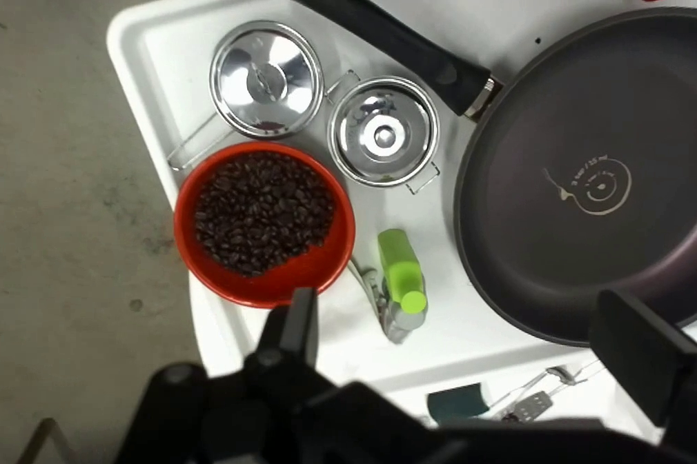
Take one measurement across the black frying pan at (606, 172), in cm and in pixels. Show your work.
Physical span ≈ 27.2 cm
Edge pixels: (542, 337), (549, 48)
Apparent span = √((549 - 542)² + (337 - 48)²) = 289 px
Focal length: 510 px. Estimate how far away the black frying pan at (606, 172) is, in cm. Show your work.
Depth = focal length × physical span / apparent span = 510 × 27.2 / 289 = 48.0 cm
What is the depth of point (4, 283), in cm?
135.8
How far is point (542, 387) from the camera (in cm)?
61.7
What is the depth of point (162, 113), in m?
0.46
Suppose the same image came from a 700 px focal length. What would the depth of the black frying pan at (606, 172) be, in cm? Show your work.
Depth = focal length × physical span / apparent span = 700 × 27.2 / 289 = 65.9 cm
